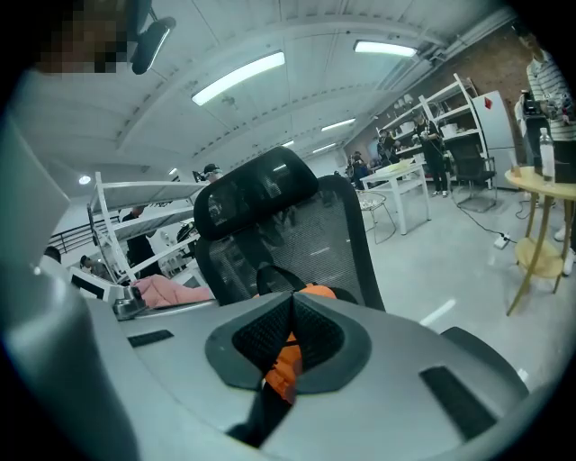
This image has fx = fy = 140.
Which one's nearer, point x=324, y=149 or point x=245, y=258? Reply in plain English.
Point x=245, y=258 is closer to the camera.
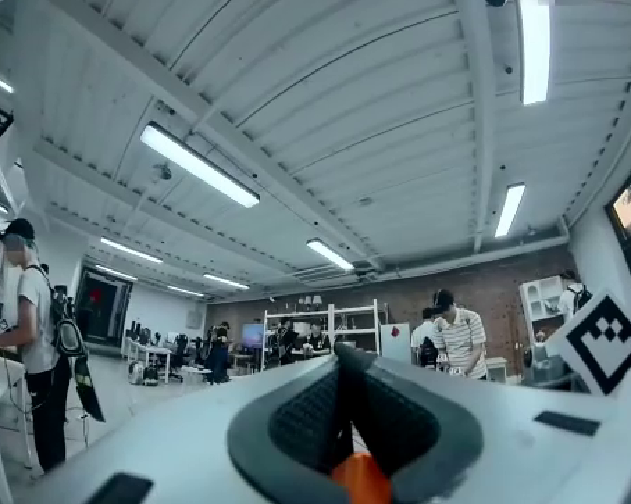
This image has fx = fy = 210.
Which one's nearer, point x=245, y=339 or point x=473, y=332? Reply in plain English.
Point x=473, y=332 is closer to the camera.
